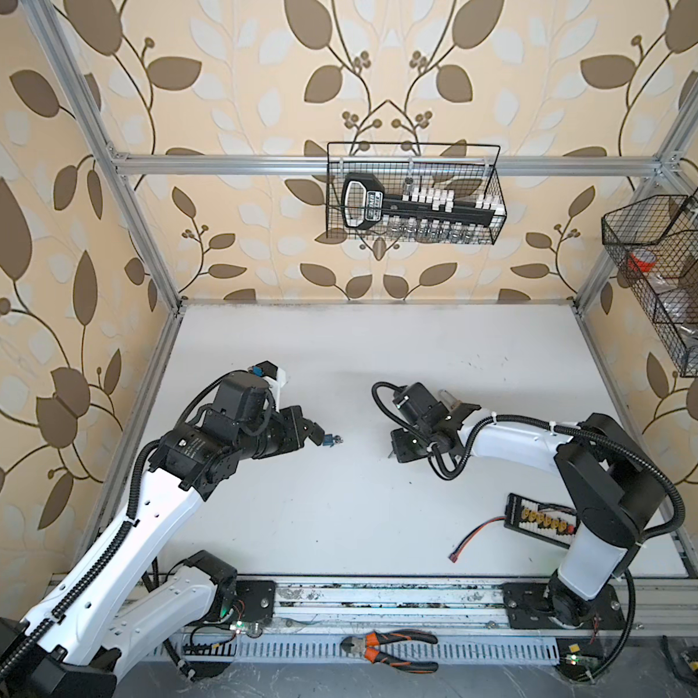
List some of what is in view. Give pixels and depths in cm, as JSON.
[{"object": "socket set black holder", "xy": [429, 208], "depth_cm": 84.0}, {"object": "red black wire", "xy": [467, 538], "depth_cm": 82.3}, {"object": "aluminium base rail", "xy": [462, 622], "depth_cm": 74.1}, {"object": "orange black pliers", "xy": [366, 645], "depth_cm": 70.3}]
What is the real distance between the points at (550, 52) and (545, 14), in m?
0.06
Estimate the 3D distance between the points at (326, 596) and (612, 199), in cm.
106.4
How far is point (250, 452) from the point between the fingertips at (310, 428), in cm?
16.8
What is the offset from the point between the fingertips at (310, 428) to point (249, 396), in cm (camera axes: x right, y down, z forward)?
-6.3, -7.8, -18.7
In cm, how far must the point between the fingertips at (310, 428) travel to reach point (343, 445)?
22.7
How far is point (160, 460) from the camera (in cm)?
49.6
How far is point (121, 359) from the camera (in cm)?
101.0
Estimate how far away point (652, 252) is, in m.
0.88
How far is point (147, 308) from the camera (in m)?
1.16
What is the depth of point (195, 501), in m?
0.49
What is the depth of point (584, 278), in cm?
119.4
